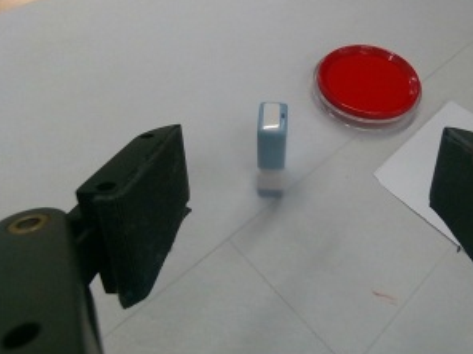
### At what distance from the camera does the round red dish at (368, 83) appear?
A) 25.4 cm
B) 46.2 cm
A) 25.4 cm

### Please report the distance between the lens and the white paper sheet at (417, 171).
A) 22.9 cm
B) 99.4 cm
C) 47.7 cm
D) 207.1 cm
A) 22.9 cm

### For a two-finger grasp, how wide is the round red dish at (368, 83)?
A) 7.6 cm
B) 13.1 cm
A) 7.6 cm

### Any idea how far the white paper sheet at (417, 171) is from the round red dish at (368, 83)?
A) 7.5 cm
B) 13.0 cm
A) 7.5 cm

